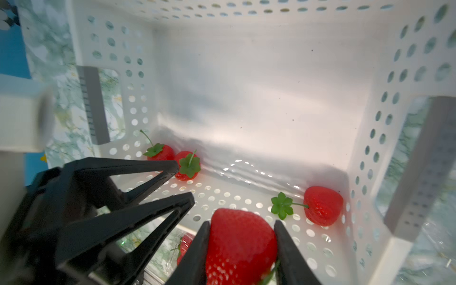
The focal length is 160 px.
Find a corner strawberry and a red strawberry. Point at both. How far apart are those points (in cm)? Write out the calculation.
Corner strawberry: pixel (160, 151), depth ≈ 23.2 cm
Red strawberry: pixel (323, 200), depth ≈ 16.8 cm
Gap in the image plane ≈ 20.6 cm
Depth gap = 23.2 - 16.8 = 6.4 cm
Distance = √(gap in the image plane² + depth gap²) = √(20.6² + 6.4²) = 21.6 cm
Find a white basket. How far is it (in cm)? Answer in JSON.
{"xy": [262, 87], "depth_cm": 17.8}
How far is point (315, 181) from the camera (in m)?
0.185
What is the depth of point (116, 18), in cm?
17.5
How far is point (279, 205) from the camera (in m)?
0.186
